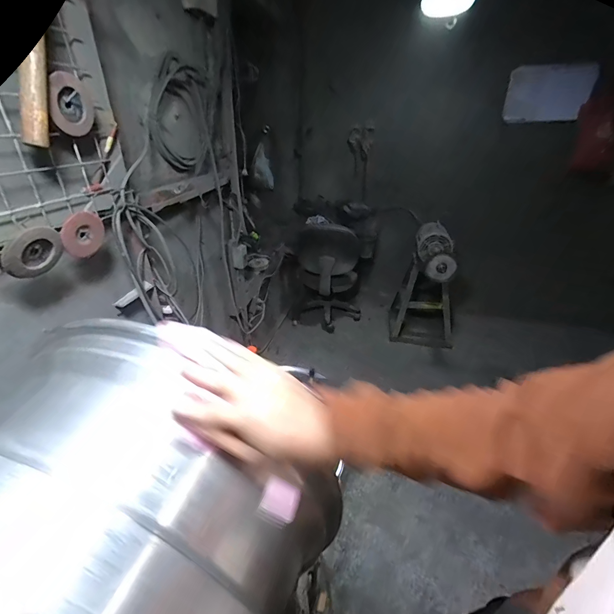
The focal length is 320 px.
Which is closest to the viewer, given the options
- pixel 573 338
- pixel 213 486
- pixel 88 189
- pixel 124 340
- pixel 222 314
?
pixel 213 486

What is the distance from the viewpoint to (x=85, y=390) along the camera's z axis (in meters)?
0.298

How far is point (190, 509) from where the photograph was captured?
26.1cm

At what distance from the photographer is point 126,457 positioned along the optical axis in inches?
10.16

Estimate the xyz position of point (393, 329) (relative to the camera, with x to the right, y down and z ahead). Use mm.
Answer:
(532, 138, 1988)

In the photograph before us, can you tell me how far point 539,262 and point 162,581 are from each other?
1756 mm

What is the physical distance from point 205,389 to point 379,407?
0.559 ft

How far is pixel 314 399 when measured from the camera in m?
0.309

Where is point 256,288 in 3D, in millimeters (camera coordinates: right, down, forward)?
(-244, -92, 1558)

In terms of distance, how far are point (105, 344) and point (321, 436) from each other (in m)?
0.237

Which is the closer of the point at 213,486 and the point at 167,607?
the point at 167,607

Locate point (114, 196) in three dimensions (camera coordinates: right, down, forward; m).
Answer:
(-0.409, -0.235, 0.683)

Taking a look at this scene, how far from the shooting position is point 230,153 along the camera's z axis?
3.822 ft

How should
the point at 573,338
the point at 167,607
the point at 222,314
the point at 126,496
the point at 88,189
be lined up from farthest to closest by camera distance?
the point at 573,338
the point at 222,314
the point at 88,189
the point at 126,496
the point at 167,607

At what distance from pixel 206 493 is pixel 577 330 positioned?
2004mm

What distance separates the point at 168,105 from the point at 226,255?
20.95 inches

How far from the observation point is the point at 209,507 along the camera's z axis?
0.890 feet

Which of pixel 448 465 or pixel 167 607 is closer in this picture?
pixel 167 607

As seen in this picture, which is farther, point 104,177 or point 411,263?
point 411,263

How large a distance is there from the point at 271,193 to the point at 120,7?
124.7 centimetres

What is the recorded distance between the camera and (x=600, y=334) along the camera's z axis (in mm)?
1614

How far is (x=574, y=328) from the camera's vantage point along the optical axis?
5.378 ft

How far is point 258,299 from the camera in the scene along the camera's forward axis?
1.574 m
